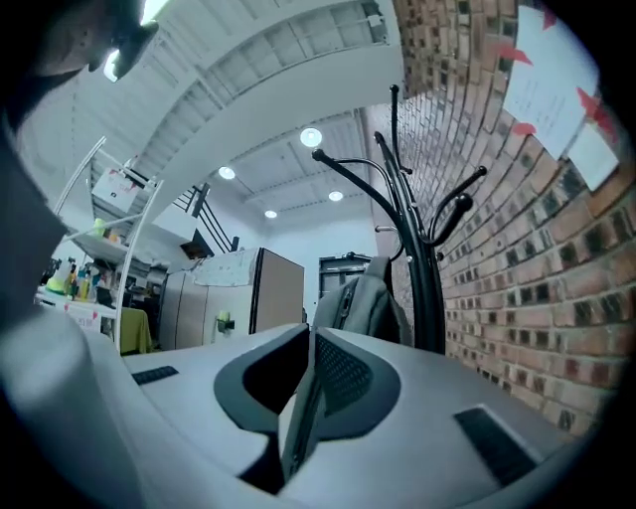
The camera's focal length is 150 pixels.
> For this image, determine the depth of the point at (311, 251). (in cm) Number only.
579.5
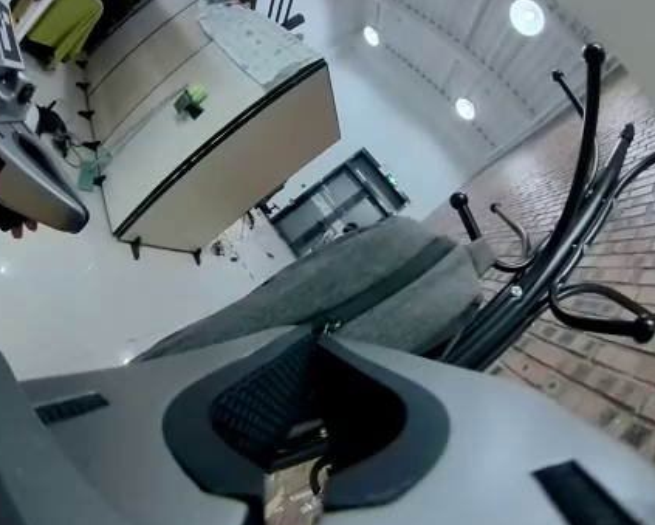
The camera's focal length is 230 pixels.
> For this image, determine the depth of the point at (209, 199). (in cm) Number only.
153.0
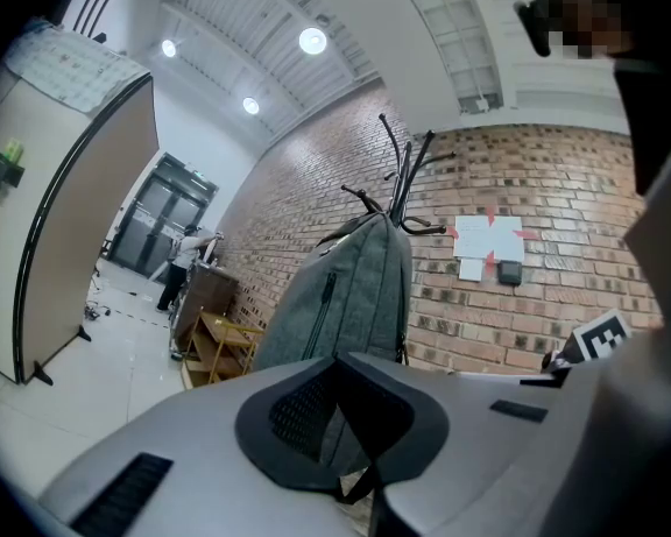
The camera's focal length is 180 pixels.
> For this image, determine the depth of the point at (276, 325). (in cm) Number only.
26.3
